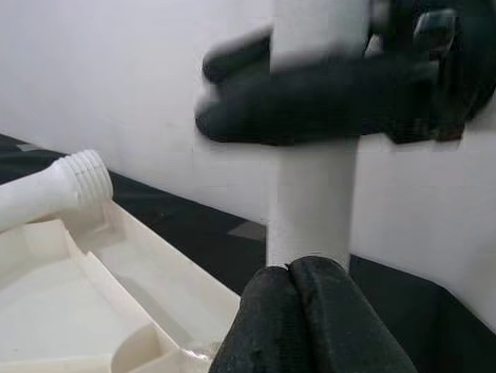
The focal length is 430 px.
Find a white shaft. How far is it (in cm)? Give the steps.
Location: (76, 181)
Edge pixels: (6, 183), (18, 224)
Size in the image = sqrt((18 - 6)**2 + (224 - 183)**2) = 43 px
Real size ~ 3.8 cm
Distance from the camera = focal length * real size / size in the image = 430 * 3.8 / 43 = 38.0 cm
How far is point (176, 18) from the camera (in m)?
0.457
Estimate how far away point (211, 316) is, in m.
0.294
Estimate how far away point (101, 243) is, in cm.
39.5
